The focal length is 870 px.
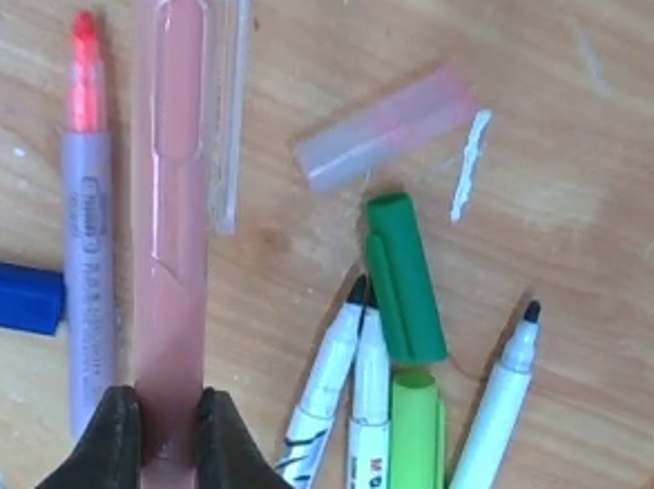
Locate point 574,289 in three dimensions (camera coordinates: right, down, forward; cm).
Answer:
(5.9, 1.1, 22.2)

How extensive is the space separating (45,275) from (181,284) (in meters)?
0.086

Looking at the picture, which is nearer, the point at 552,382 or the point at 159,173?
the point at 159,173

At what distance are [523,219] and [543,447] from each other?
61 mm

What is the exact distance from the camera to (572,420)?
232mm

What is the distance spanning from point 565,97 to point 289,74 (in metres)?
0.063

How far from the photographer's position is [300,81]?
0.200 m

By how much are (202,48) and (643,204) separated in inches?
5.53

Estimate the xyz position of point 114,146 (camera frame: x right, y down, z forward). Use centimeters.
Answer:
(-4.9, -2.3, 19.7)

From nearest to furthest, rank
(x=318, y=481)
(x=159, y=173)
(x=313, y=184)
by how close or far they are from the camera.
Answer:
(x=159, y=173) → (x=313, y=184) → (x=318, y=481)

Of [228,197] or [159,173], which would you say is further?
[228,197]

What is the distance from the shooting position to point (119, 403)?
0.130 m

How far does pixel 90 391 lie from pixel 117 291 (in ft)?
0.082

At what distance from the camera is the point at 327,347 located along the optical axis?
0.211 metres

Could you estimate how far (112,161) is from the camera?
197 mm

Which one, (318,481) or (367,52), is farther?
(318,481)

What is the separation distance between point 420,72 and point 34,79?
3.43 inches

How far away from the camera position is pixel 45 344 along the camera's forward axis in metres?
0.207

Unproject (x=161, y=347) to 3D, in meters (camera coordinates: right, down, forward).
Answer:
(-0.025, 0.015, 0.127)

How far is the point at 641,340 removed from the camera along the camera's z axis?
22.8 centimetres

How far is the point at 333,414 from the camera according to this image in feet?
0.706

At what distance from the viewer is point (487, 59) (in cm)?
20.4

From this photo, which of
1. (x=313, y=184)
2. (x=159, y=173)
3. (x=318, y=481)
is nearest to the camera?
(x=159, y=173)
